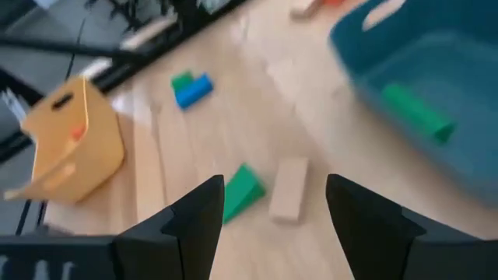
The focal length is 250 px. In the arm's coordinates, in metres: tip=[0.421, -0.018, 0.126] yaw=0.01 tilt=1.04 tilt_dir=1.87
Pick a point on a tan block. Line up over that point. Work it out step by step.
Tan block: at (287, 200)
Spot straight below the gripper: (331, 246)
Gap right in the image ≈ -0.029 m
Gap up in the image ≈ 0.039 m
Image right, in the arm's axes = (cos(yaw), sin(yaw)) = (cos(0.01), sin(0.01)) = (1.000, 0.010)
Image up, in the arm's axes = (-sin(yaw), cos(yaw)) = (-0.010, 1.000)
Move = gap right * image right + gap up * image up = -0.029 * (1.000, 0.010) + 0.039 * (-0.010, 1.000) = (-0.029, 0.039) m
New position = tip + move = (0.421, -0.018) + (-0.029, 0.039) = (0.392, 0.021) m
Distance to move = sqrt((-0.029)^2 + 0.039^2) = 0.049 m
Lined up already (within 0.02 m)? 0.049 >= 0.02, so no
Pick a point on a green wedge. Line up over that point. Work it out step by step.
Green wedge: at (242, 193)
Spot straight below the gripper: (331, 246)
Gap right in the image ≈ -0.072 m
Gap up in the image ≈ 0.052 m
Image right, in the arm's axes = (cos(yaw), sin(yaw)) = (cos(0.01), sin(0.01)) = (1.000, 0.010)
Image up, in the arm's axes = (-sin(yaw), cos(yaw)) = (-0.010, 1.000)
Move = gap right * image right + gap up * image up = -0.072 * (1.000, 0.010) + 0.052 * (-0.010, 1.000) = (-0.073, 0.051) m
New position = tip + move = (0.421, -0.018) + (-0.073, 0.051) = (0.348, 0.033) m
Distance to move = sqrt((-0.073)^2 + 0.051^2) = 0.089 m
Lined up already (within 0.02 m)? 0.089 >= 0.02, so no
